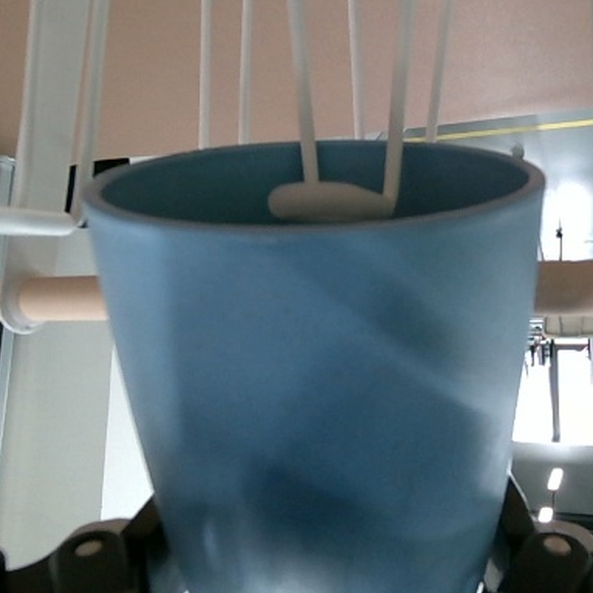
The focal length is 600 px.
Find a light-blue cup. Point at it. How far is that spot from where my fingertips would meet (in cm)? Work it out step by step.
Where the fingertips would meet: pixel (346, 475), depth ≈ 16.4 cm
Light-blue cup: pixel (322, 373), depth ≈ 8.9 cm
Ahead = object depth − fingertip depth = 8.9 − 16.4 = -7.5 cm
Right of the fingertips ≈ 0.1 cm
Down from the fingertips ≈ -4.4 cm
Straight-line distance = √(ahead² + right² + down²) = √((-7.5)² + 0.1² + (-4.4)²) = 8.7 cm
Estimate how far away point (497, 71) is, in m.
0.40
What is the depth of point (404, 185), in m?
0.14
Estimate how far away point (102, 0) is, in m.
0.18
